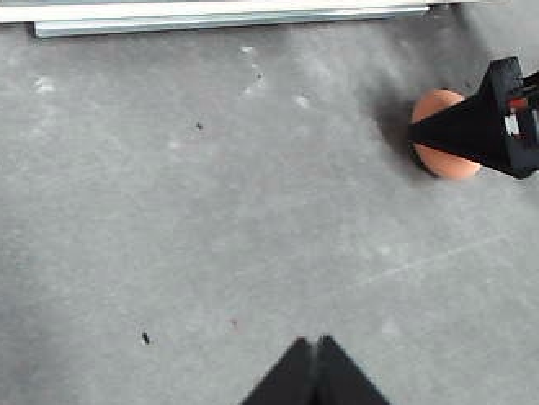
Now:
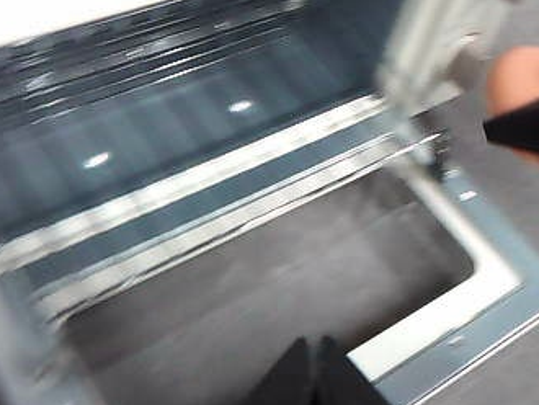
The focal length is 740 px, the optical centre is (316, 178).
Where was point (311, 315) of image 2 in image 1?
[325, 147]
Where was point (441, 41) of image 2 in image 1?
out of view
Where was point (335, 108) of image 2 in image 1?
out of view
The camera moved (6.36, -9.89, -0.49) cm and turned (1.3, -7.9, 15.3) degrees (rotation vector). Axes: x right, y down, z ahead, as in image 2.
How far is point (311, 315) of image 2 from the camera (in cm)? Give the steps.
Match in image 1: (325, 147)
Lens distortion: small
Corrected for the turn = (325, 147) rotated by (-1.3, 7.9, -15.3) degrees = (420, 148)
Shift in y = 148 − 315 = -167 px
Pixels from centre = 148 − 178 = -30 px
Depth = (focal length × move down − pixels from centre × move ahead) / shift = (740 × (-9.89) − (-30) × (-0.49)) / (-167) = (-7318.6 − 14.7) / (-167) = -7333.3 / (-167) = 43.9 cm
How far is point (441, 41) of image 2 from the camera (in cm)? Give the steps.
Match in image 1: out of view, so can't triangulate
Estimated depth ≈ 45.3 cm
